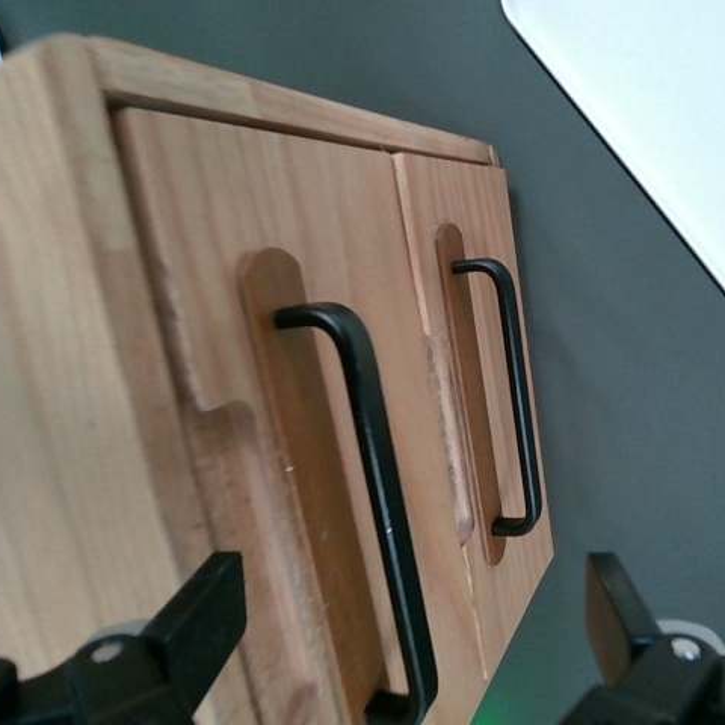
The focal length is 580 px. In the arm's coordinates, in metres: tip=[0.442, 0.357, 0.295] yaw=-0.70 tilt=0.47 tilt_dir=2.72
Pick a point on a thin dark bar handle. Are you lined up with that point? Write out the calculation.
Thin dark bar handle: at (419, 650)
Where the gripper would land: (618, 336)
Error right in the image ≈ -0.020 m
Error up in the image ≈ -0.064 m
Image right, in the arm's axes = (cos(yaw), sin(yaw)) = (cos(-0.70), sin(-0.70)) = (0.765, -0.644)
Image up, in the arm's axes = (-sin(yaw), cos(yaw)) = (0.644, 0.765)
Move = error right * image right + error up * image up = -0.020 * (0.765, -0.644) + (-0.064) * (0.644, 0.765) = (-0.057, -0.036) m
New position = tip + move = (0.442, 0.357) + (-0.057, -0.036) = (0.385, 0.321) m
Length of the move = sqrt((-0.057)^2 + (-0.036)^2) = 0.067 m
Lined up (within 0.02 m)? 0.067 >= 0.02, so no
